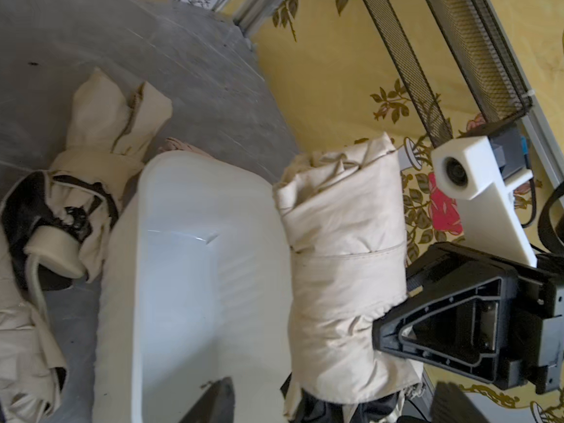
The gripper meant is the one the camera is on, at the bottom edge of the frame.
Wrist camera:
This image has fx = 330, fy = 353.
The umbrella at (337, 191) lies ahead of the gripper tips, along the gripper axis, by 8.2 cm.
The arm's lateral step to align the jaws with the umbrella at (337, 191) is 0.4 cm to the right.
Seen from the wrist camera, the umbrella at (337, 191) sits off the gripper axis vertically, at 2.8 cm up.
